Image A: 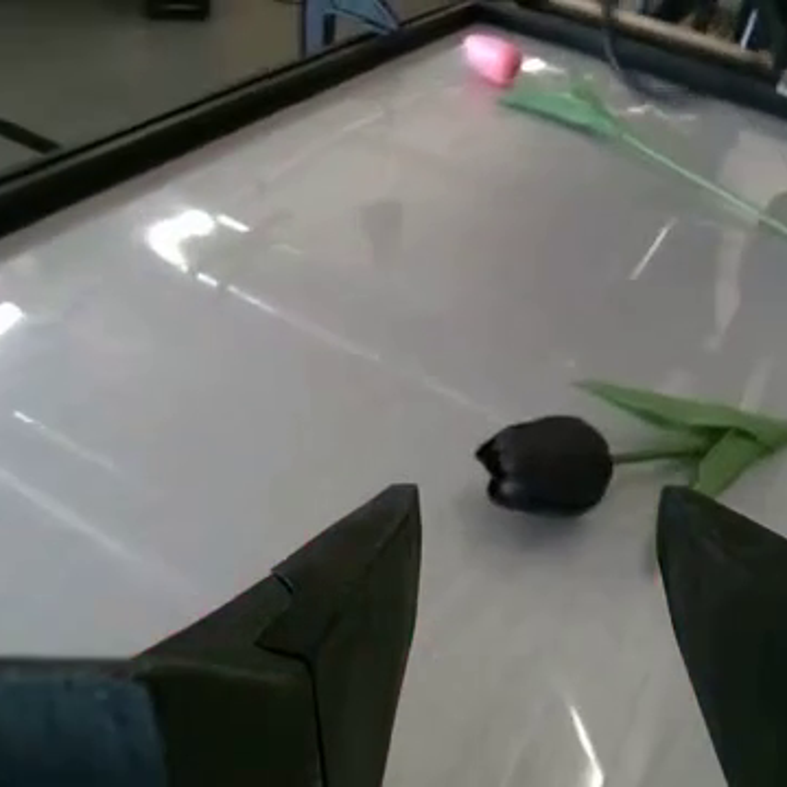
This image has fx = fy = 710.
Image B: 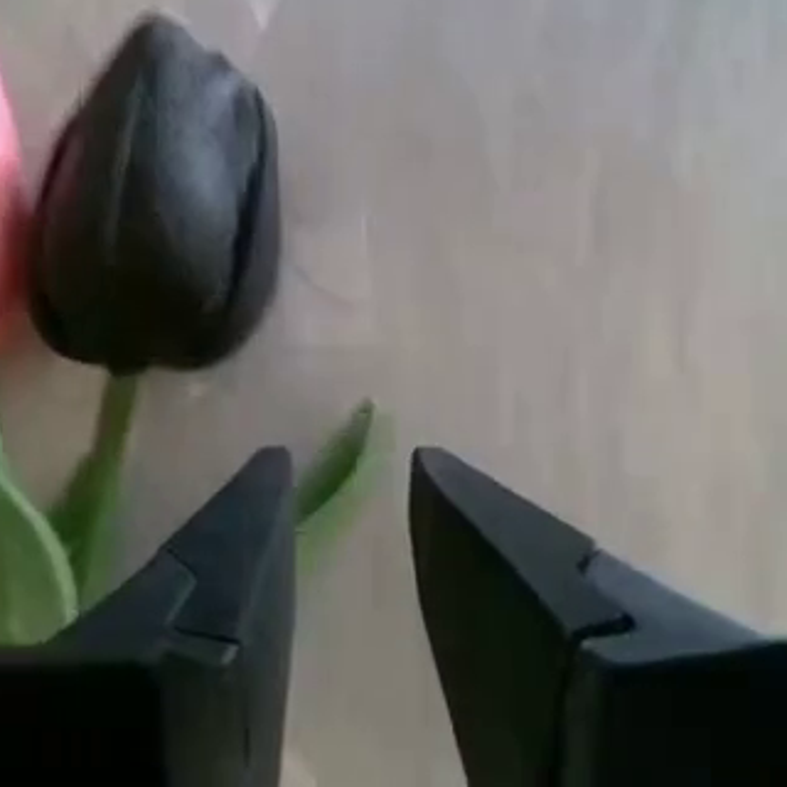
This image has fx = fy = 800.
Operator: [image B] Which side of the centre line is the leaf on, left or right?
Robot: left
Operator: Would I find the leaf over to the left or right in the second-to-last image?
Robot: right
